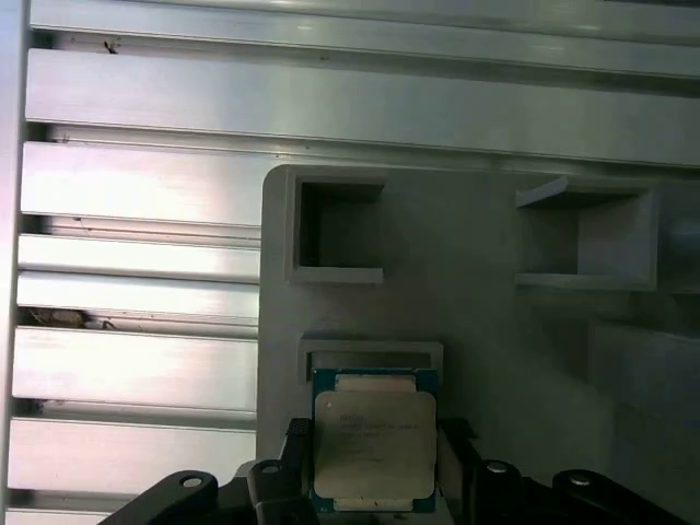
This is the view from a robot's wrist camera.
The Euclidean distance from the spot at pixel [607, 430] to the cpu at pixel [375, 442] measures 0.11 meters.
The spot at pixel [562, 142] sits 0.19 meters from the camera.
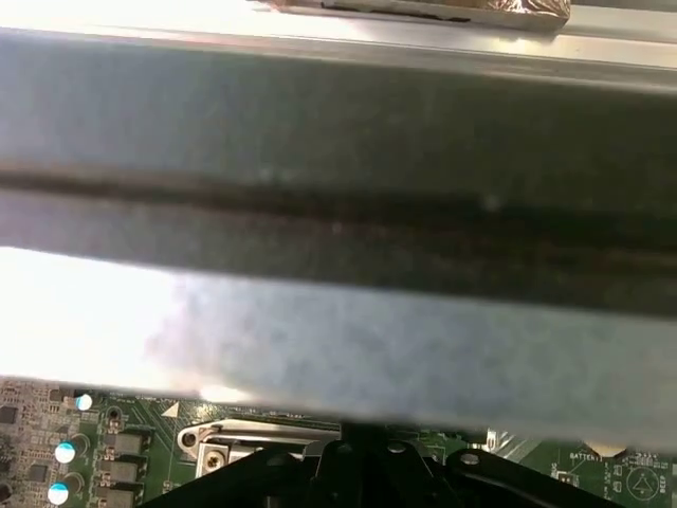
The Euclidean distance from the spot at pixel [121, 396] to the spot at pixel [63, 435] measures 0.03 meters.
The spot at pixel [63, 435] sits 0.17 meters from the camera.
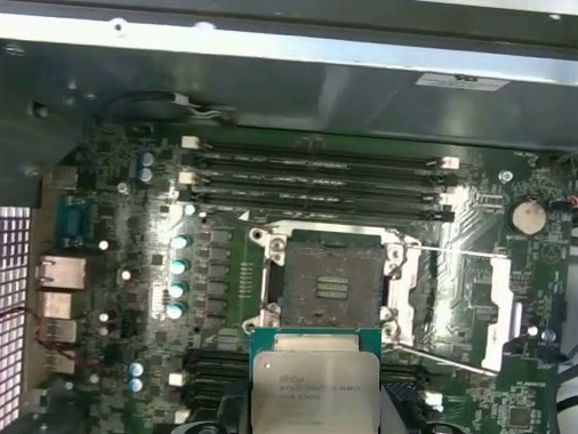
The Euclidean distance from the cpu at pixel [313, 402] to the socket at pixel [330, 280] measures 0.12 meters.
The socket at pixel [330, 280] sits 0.27 meters from the camera.
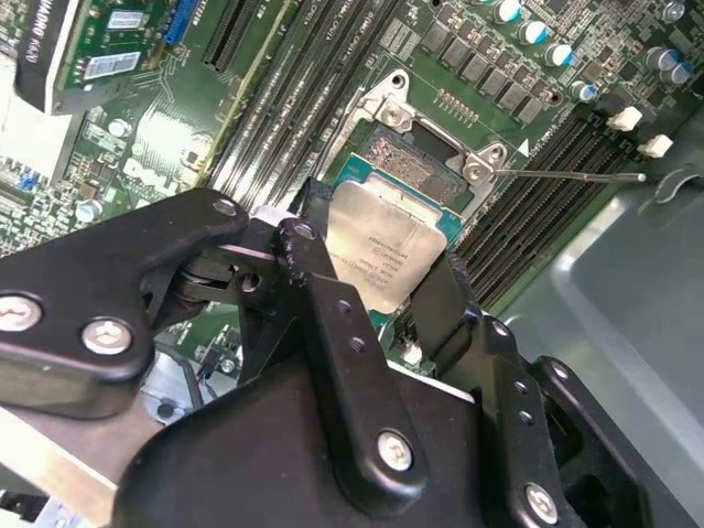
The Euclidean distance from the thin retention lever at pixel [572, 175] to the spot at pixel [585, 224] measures 0.03 meters.
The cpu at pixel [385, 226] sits 0.15 meters from the camera.
